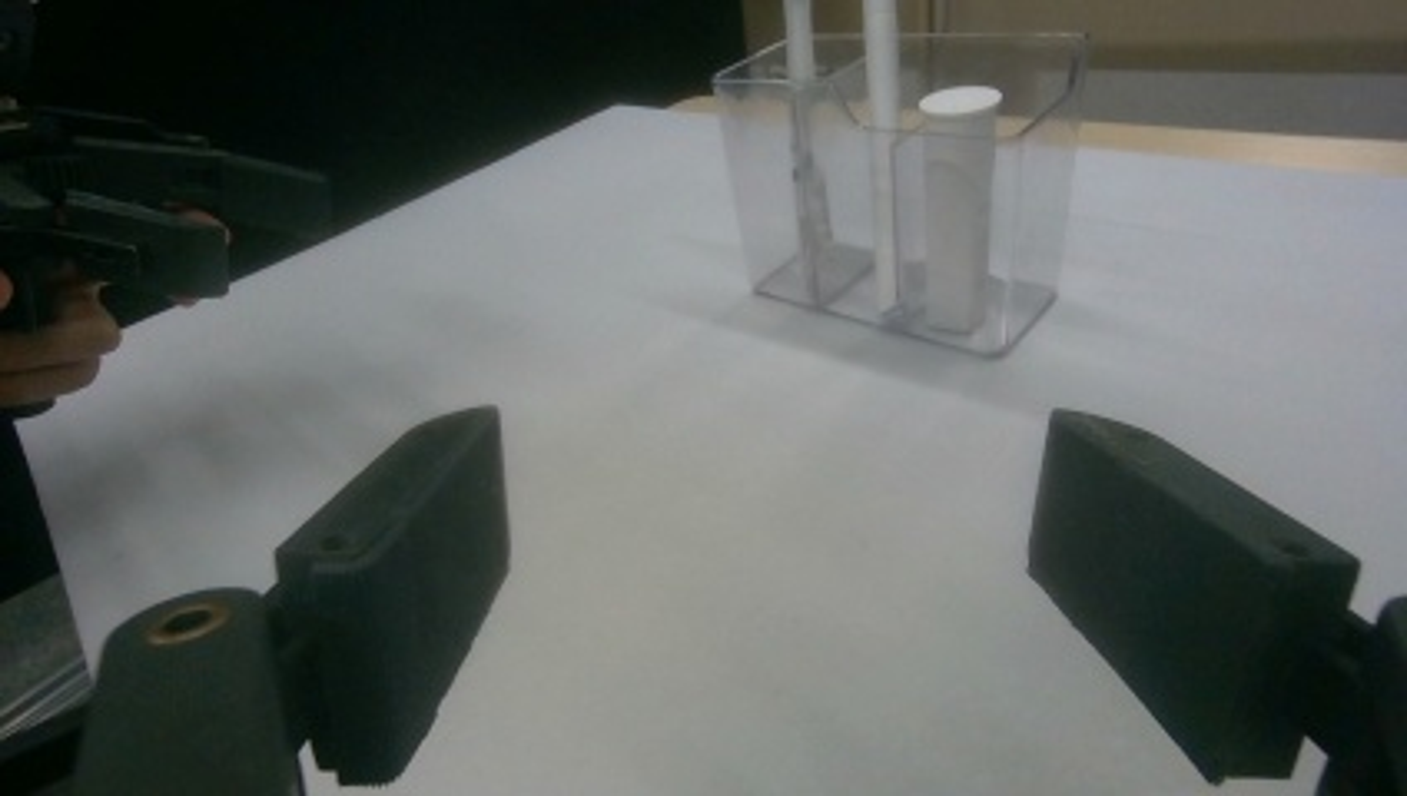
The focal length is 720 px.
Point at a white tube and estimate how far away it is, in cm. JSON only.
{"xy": [960, 107], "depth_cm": 24.0}
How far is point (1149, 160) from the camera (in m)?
0.384
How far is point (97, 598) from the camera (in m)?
0.267
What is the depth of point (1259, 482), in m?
0.210
